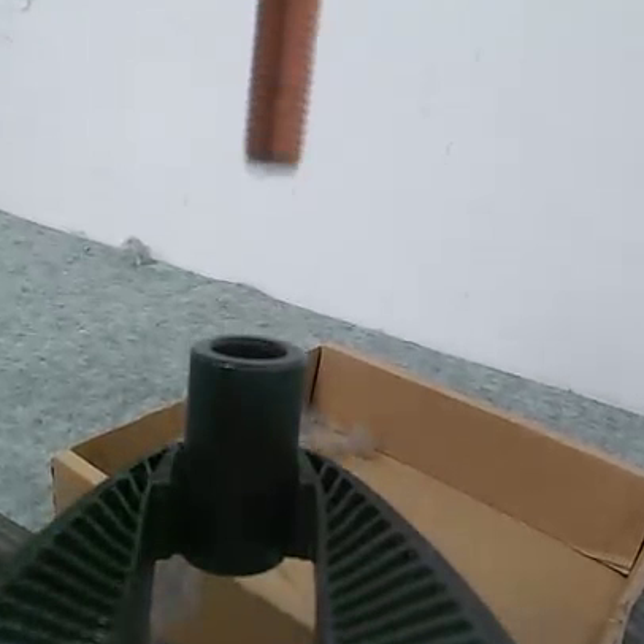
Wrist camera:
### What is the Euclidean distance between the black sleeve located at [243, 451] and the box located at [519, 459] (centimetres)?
22.5

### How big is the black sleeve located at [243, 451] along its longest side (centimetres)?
3.8

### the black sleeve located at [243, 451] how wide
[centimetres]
1.9

